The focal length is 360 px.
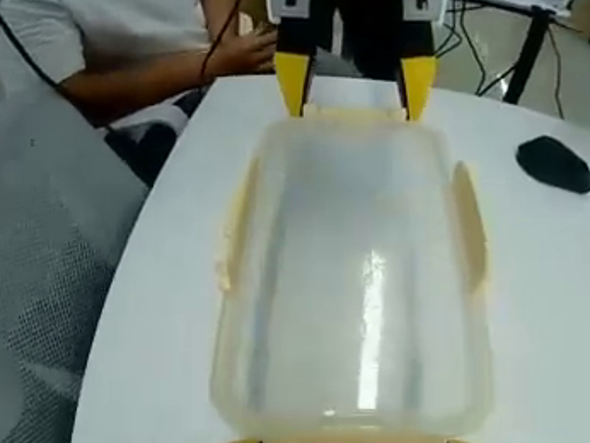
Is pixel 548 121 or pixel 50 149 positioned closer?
pixel 50 149

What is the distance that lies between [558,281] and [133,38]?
31.14 inches

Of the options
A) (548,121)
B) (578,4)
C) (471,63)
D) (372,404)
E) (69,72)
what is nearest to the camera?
(372,404)

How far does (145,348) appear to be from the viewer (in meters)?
0.243

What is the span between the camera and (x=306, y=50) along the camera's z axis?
194 mm

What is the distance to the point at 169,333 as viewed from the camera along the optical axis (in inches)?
9.85

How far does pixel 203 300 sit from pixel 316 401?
128mm

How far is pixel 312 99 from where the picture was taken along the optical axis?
427mm

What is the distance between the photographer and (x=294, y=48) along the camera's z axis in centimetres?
19.5

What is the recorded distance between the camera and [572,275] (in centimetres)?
25.7

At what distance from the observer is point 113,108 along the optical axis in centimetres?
59.2

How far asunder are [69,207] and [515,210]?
42.1 cm

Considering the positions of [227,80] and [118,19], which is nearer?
[227,80]

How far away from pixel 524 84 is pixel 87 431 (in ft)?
2.919

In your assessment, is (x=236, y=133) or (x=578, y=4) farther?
(x=578, y=4)

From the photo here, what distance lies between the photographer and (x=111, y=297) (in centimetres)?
27.3

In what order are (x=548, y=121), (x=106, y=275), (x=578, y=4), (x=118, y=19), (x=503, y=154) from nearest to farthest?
(x=106, y=275) < (x=503, y=154) < (x=548, y=121) < (x=118, y=19) < (x=578, y=4)

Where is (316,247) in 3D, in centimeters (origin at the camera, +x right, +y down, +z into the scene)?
(1.3, 1.6, 21.3)

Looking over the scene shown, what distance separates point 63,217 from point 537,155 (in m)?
0.482

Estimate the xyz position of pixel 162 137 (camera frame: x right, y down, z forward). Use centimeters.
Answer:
(-22.9, -14.9, 58.1)

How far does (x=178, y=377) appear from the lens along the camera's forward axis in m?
0.229

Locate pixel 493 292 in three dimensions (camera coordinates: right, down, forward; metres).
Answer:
(0.159, 0.055, 0.253)

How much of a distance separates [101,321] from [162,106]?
453mm
